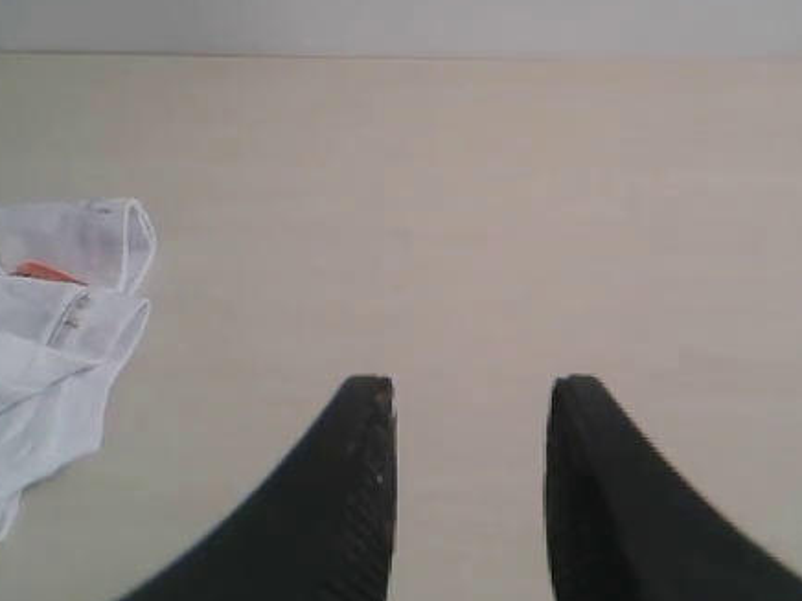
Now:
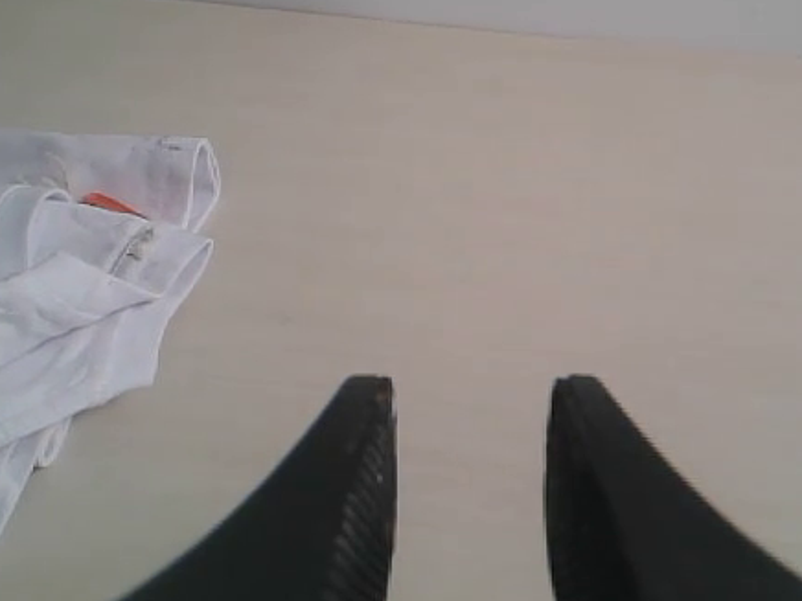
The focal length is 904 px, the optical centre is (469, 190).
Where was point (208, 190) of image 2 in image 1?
[143, 249]
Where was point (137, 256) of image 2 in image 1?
[74, 324]
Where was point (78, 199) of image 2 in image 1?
[11, 271]
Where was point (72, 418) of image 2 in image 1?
[22, 491]
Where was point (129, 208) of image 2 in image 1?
[64, 275]
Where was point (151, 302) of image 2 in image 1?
[92, 368]
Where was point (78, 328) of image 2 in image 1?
[19, 402]
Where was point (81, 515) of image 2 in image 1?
[37, 587]
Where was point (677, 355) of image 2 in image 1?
[609, 366]
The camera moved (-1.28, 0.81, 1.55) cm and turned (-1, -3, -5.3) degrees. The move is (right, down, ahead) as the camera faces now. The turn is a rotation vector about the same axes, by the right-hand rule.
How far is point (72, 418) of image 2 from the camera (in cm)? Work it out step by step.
Match in image 1: (22, 491)
Lens distortion: small
Without the rotation = (22, 491) rotated by (1, 3, 5.3) degrees = (57, 427)
Disparity in x = 57 − 72 = -15 px
Pixels from centre = 57 − 469 = -412 px
Depth = (focal length × move right − pixels from centre × move ahead) / disparity = (904 × (-1.28) − (-412) × 1.55) / (-15) = (-1157.12 − (-638.6)) / (-15) = -518.52 / (-15) = 34.6 cm
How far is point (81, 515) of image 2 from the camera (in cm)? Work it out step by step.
Match in image 1: (37, 587)
Lens distortion: small
Without the rotation = (37, 587) rotated by (1, 3, 5.3) degrees = (64, 521)
Disparity in x = 64 − 81 = -17 px
Pixels from centre = 64 − 469 = -405 px
Depth = (focal length × move right − pixels from centre × move ahead) / disparity = (904 × (-1.28) − (-405) × 1.55) / (-17) = (-1157.12 − (-627.75)) / (-17) = -529.37 / (-17) = 31.1 cm
